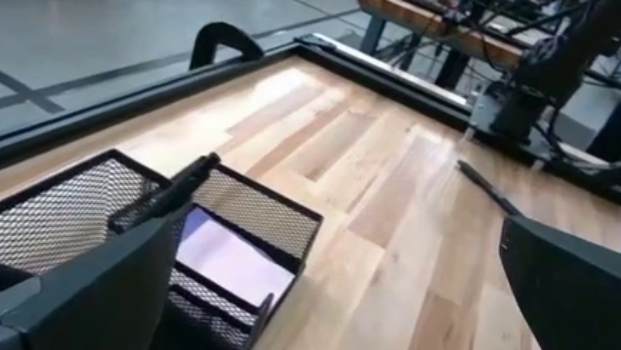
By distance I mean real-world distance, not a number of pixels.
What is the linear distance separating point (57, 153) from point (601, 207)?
0.67 m

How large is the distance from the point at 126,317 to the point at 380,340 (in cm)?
27.0

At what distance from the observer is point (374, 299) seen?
356 mm

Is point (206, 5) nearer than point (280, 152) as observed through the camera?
No

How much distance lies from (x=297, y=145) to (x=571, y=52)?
1.259ft

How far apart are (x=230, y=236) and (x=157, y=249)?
0.25m

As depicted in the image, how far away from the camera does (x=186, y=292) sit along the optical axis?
267mm

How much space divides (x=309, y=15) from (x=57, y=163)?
4.72m

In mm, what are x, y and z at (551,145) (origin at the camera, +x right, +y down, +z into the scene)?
(366, -46, 703)

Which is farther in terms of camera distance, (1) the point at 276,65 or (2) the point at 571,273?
(1) the point at 276,65

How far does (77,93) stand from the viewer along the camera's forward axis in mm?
2220

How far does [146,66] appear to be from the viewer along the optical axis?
271.6 centimetres

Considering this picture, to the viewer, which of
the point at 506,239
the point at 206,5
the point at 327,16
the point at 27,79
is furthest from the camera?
the point at 327,16

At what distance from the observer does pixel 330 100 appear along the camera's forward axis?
670 millimetres

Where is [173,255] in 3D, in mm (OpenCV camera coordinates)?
(-32, 18, 107)

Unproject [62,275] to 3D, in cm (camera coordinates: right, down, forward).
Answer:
(-4.0, 1.6, 7.4)

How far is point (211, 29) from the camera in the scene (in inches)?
25.99

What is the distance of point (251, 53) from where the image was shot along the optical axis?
0.66 metres

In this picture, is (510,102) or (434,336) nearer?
(434,336)

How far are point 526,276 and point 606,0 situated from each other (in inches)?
22.49

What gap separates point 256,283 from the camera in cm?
31.1

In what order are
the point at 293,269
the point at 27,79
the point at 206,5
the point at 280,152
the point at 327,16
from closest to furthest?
the point at 293,269 < the point at 280,152 < the point at 27,79 < the point at 206,5 < the point at 327,16

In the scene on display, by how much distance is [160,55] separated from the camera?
292.5 cm
